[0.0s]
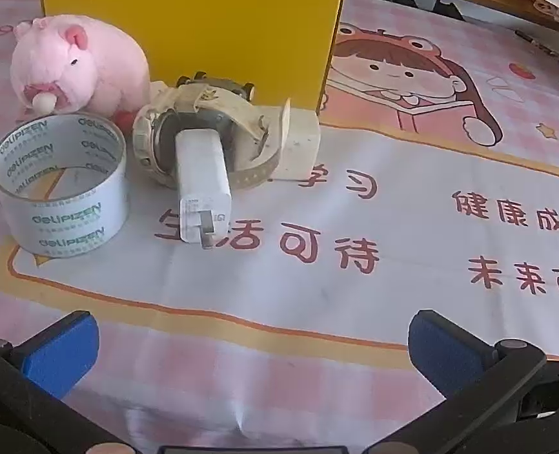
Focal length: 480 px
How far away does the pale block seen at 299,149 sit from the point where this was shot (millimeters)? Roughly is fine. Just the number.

304

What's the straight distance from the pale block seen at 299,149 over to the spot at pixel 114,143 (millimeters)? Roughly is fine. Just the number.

116

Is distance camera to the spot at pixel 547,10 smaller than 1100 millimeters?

Yes.

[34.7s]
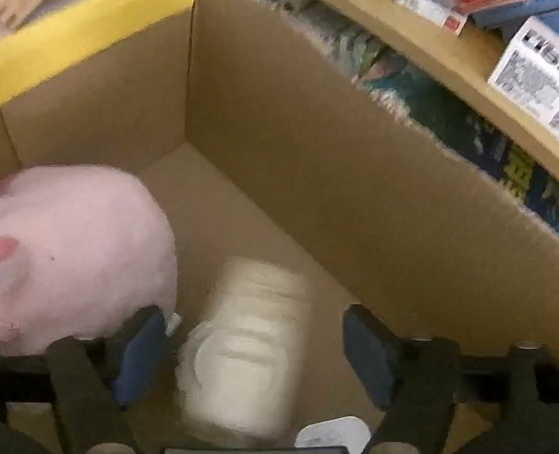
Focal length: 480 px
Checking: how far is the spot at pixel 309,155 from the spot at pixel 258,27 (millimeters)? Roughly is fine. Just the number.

54

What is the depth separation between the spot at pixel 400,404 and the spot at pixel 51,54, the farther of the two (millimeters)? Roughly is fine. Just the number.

76

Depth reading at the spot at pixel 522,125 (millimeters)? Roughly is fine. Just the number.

274

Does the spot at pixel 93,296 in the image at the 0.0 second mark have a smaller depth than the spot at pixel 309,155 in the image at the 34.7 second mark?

No.

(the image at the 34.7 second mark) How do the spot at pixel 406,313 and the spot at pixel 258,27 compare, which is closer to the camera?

spot at pixel 258,27

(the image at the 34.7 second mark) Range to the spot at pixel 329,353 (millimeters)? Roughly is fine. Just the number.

225

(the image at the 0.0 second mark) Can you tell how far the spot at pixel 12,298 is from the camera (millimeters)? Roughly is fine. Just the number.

231

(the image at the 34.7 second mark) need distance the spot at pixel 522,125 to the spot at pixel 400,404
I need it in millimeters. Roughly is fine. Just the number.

258

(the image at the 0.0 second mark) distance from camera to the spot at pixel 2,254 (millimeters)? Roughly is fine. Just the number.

247

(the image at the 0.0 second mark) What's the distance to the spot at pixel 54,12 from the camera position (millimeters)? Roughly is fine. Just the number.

334

